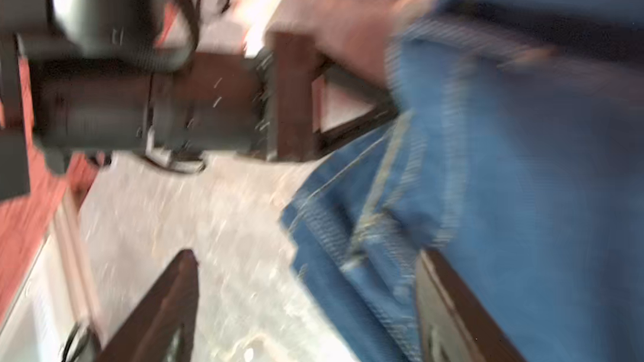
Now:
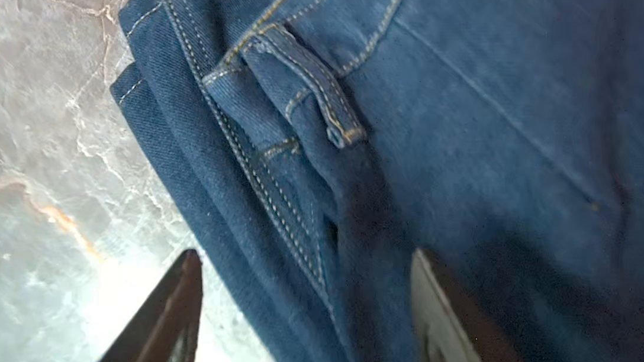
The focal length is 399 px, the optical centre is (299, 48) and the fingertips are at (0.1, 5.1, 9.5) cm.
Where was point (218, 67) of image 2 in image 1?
[350, 252]
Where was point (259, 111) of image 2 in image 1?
[383, 293]
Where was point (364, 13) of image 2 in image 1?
[434, 199]
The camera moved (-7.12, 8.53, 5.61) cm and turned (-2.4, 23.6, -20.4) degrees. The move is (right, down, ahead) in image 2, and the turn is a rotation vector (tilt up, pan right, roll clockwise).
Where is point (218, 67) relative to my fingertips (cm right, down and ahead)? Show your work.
Match in image 1: (350, 252)
Lens distortion: small, but non-square pixels can throw off triangulation
Depth ≈ 16.8 cm
Right of the camera = (x − centre x) × depth / focal length = (218 − 299) × 16.8 / 399 = -3.4 cm
Down from the camera = (y − centre y) × depth / focal length = (67 − 48) × 16.8 / 399 = 0.8 cm
Offset = (right, down, depth) − fingertips = (-3.4, 0.8, 16.8) − (0.1, 5.1, 9.5) = (-3.5, -4.3, 7.3) cm
If I closed now, would that point be between the fingertips? no
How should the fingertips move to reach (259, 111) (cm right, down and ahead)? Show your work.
Match in image 1: (383, 293)
Lens distortion: small, but non-square pixels can throw off triangulation
Depth ≈ 15.8 cm
Right of the camera ≈ -1.6 cm
Down from the camera ≈ 2.3 cm
Offset = (right, down, depth) − fingertips = (-1.6, 2.3, 15.8) − (0.1, 5.1, 9.5) = (-1.7, -2.8, 6.3) cm
If I closed now, would that point be between the fingertips? no
